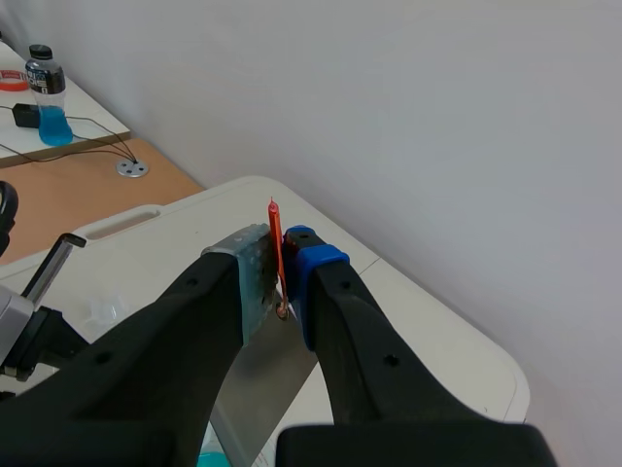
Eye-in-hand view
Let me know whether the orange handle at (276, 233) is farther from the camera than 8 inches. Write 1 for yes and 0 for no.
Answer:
0
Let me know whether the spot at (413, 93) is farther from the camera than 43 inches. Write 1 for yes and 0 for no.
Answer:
0
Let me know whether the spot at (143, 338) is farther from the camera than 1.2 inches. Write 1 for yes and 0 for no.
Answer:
1
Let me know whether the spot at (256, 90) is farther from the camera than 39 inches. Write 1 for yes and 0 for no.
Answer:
0
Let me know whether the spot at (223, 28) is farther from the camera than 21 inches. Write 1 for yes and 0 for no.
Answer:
1
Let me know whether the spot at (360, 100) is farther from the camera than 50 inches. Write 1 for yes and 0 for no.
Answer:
0
